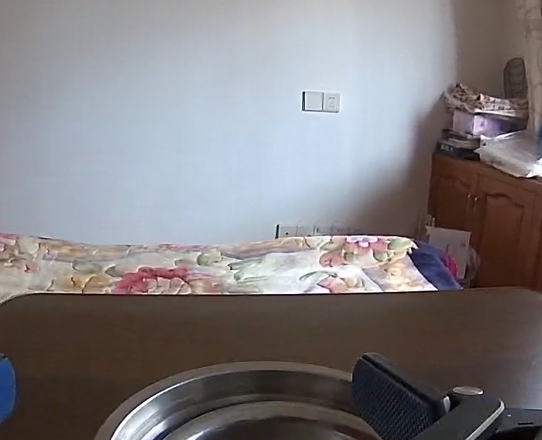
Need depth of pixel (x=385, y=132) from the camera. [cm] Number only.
238
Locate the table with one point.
(x=253, y=320)
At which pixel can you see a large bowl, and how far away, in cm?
(x=218, y=376), 27 cm
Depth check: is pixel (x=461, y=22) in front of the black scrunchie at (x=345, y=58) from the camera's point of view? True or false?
not in this picture
